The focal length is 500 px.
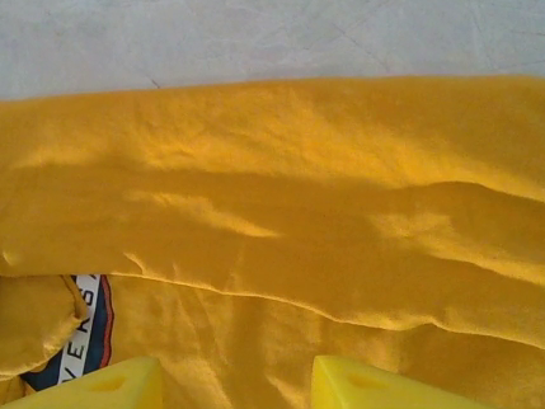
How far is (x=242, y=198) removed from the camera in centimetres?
23.8

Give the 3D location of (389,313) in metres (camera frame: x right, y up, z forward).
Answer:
(0.046, -0.043, 0.206)

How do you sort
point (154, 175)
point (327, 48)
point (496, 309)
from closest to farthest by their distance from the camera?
point (496, 309) < point (327, 48) < point (154, 175)

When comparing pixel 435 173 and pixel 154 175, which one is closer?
pixel 435 173

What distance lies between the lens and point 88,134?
27.9 cm

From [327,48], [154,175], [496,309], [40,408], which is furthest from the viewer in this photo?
[154,175]

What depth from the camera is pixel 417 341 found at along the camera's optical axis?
7.93 inches

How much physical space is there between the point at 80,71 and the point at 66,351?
16.3 cm

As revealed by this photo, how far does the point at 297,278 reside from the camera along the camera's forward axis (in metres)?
0.22

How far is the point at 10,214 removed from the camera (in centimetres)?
28.7

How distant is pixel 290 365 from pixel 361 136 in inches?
4.08

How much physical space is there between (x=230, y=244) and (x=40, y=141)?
0.15 m

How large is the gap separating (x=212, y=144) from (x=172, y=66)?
0.05 m

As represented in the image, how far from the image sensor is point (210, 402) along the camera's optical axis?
0.23 m

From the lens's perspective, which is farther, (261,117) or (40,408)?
(261,117)

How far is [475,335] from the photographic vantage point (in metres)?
0.20

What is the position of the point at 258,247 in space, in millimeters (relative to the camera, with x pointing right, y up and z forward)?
(-7, -20, 231)

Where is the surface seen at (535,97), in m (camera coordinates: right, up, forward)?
(0.099, 0.041, 0.196)

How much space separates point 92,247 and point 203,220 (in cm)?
6.8

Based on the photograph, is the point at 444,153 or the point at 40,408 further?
the point at 444,153

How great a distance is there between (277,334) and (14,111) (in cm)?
22.1

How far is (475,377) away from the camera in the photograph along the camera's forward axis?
19.2 centimetres

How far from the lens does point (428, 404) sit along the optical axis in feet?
0.24
